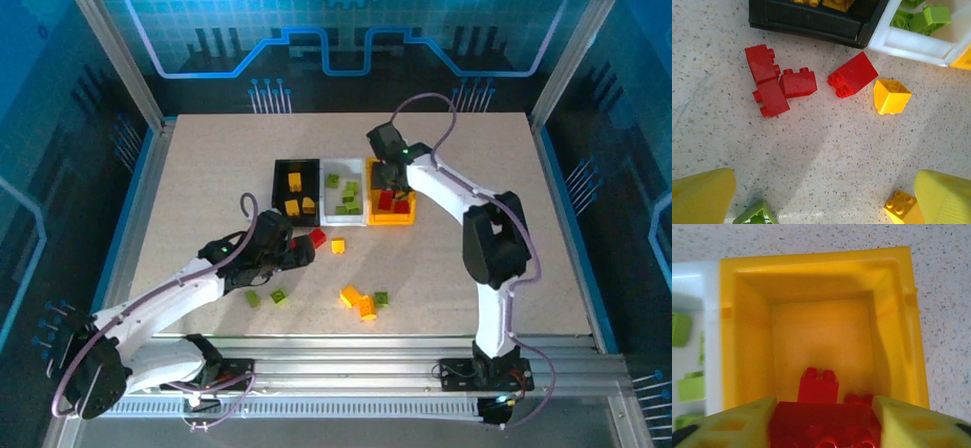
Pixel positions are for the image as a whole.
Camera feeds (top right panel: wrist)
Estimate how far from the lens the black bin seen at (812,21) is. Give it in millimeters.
Approximately 172 millimeters.

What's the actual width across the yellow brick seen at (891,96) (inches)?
Approximately 1.6 inches.

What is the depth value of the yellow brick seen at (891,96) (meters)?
Approximately 0.203 meters.

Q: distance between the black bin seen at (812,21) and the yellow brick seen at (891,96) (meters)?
Approximately 0.115 meters.

